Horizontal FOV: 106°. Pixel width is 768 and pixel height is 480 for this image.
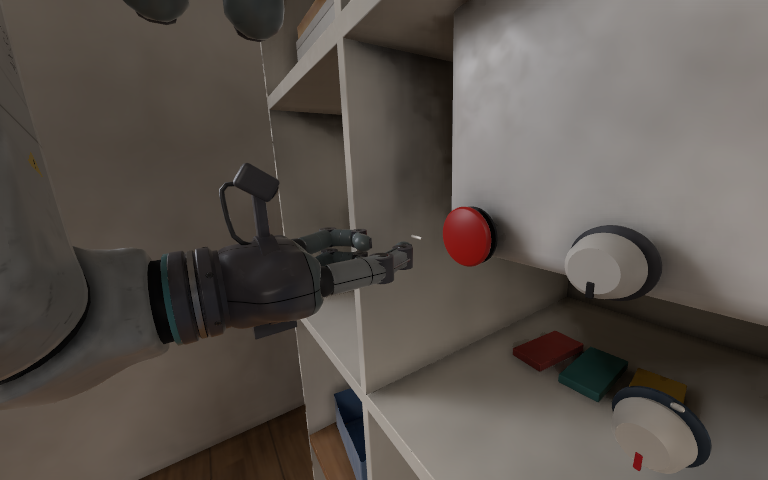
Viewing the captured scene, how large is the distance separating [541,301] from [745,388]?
0.341 metres

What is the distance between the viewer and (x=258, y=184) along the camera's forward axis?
19.6cm

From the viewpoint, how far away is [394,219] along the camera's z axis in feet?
1.498

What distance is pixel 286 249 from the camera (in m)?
0.198

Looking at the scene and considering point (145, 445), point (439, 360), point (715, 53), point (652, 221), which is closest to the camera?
point (715, 53)

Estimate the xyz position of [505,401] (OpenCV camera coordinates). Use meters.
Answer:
(0.193, 0.256, 0.461)

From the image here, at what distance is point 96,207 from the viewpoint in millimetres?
1093

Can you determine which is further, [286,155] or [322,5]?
[286,155]

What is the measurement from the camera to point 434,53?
0.429 meters

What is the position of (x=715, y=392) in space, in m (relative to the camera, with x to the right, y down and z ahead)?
(0.526, 0.242, 0.460)

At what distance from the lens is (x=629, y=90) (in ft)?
0.663

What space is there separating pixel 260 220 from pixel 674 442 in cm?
30.0

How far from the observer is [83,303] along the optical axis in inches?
5.14

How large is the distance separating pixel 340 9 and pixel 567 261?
1.267 ft

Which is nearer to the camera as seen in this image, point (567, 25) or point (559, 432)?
point (567, 25)

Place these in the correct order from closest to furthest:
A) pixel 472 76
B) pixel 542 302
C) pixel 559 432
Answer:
pixel 472 76
pixel 559 432
pixel 542 302

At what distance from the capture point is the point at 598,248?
0.637ft

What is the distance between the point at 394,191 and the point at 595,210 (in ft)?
0.885

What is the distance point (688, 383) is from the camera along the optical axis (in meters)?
0.481

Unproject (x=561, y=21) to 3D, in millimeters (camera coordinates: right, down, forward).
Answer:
(141, -174, 230)

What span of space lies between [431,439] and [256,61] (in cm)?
152.7

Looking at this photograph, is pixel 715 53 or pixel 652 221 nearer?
pixel 715 53

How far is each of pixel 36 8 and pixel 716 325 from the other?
2.041 meters
